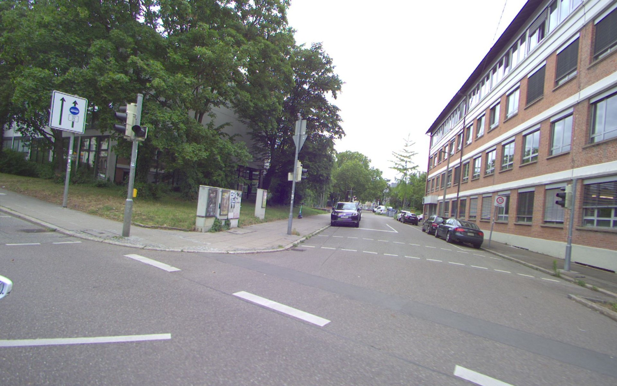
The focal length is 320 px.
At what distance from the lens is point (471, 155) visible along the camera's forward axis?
30.9m

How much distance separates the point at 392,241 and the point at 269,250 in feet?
26.1

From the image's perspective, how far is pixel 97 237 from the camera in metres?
7.54

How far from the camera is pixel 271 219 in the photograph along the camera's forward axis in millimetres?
19223

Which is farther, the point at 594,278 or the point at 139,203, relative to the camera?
the point at 139,203

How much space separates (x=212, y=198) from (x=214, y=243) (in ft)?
8.34

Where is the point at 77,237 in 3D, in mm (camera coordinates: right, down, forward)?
(-5357, 804, 7319)

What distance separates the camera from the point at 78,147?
81.3ft

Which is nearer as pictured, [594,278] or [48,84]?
[594,278]

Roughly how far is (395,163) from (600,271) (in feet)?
130

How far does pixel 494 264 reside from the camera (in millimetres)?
11535

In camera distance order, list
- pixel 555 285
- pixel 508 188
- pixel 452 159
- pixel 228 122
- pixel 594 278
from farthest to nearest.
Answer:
1. pixel 452 159
2. pixel 228 122
3. pixel 508 188
4. pixel 594 278
5. pixel 555 285

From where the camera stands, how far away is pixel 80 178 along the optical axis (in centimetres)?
2013

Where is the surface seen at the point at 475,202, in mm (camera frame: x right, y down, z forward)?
(15226, 87, 29102)

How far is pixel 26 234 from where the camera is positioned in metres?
7.27

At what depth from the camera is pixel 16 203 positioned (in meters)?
11.4

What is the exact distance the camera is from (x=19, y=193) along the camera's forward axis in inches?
572

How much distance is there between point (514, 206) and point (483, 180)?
6.55 m

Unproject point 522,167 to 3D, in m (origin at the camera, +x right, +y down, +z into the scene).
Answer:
(13.87, -2.13, 20.73)

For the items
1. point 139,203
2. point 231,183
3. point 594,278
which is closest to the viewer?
point 594,278

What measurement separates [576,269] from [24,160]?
3673 cm

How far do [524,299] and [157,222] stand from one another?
33.7ft
